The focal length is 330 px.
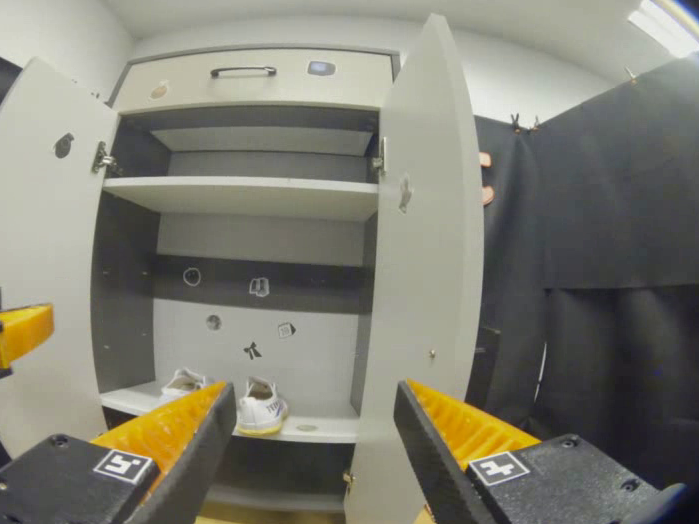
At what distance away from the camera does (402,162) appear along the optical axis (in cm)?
35.5

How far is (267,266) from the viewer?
0.72 metres

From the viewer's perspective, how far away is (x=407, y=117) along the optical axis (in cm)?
33.7

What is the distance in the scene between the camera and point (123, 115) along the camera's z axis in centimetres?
40.8

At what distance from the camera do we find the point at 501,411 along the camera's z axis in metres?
1.03

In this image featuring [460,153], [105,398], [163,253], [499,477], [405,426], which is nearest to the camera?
[499,477]

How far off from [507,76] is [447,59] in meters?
1.45

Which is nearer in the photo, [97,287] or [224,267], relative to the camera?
[97,287]

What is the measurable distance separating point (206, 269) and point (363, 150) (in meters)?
0.48

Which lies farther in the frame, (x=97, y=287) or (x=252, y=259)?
(x=252, y=259)

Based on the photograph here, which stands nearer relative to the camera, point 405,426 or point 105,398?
point 405,426

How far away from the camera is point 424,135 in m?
0.28

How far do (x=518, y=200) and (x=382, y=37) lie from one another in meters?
1.05

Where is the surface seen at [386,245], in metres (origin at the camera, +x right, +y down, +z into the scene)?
(0.048, -0.024, 0.409)

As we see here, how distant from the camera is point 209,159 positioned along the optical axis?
69.6 centimetres

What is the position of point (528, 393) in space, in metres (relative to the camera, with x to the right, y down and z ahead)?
(0.733, 0.584, 1.030)

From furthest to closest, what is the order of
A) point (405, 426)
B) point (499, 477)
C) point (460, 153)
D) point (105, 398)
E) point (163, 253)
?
point (163, 253)
point (105, 398)
point (460, 153)
point (405, 426)
point (499, 477)

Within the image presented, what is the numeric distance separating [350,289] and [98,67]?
5.425 ft

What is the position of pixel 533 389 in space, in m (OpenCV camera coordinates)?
(0.755, 0.568, 1.030)

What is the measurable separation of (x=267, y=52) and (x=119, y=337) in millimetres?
691

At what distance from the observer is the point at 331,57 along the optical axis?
0.47m

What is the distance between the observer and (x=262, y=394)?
489 mm

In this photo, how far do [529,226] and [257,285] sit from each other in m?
1.00
